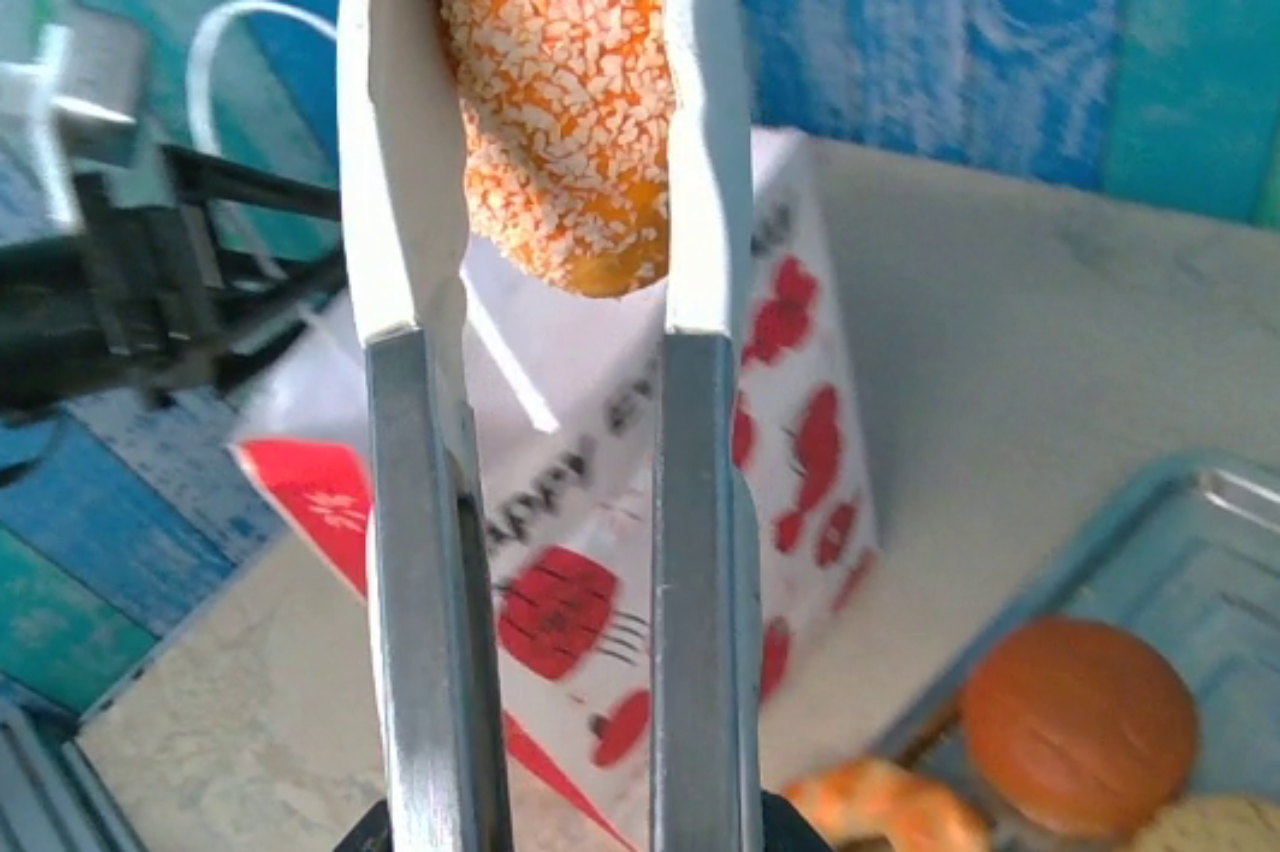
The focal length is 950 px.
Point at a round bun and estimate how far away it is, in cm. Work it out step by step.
Pixel: (1079, 716)
Edges: (1006, 799), (1156, 649)
Size in the image = sqrt((1156 - 1006)**2 + (799 - 649)**2) = 212 px
Real size ~ 9.1 cm
Distance = focal length * real size / size in the image = 950 * 9.1 / 212 = 40.8 cm
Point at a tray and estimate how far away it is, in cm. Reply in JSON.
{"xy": [1211, 554], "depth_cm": 45.4}
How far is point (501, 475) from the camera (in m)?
0.284
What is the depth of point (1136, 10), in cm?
53.9
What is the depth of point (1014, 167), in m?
0.665
